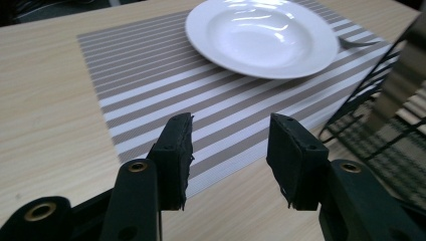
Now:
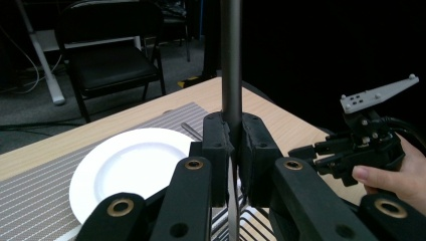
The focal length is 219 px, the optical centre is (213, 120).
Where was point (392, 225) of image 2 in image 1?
on the gripper
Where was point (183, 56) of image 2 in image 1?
out of view
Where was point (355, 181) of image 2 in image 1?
out of view
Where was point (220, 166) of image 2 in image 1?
on the gripper
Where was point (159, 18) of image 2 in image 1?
out of view
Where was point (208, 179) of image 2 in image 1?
on the gripper
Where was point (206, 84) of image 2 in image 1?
out of view
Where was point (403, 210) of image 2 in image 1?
on the gripper
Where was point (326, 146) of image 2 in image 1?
out of view
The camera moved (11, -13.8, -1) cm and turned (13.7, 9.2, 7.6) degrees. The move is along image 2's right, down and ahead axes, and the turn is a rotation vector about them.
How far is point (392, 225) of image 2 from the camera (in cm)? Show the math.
Match in image 1: it moves with the camera, so can't triangulate
Depth: about 5.1 cm
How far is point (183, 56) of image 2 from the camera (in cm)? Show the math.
Match in image 1: out of view, so can't triangulate
Depth: about 229.5 cm
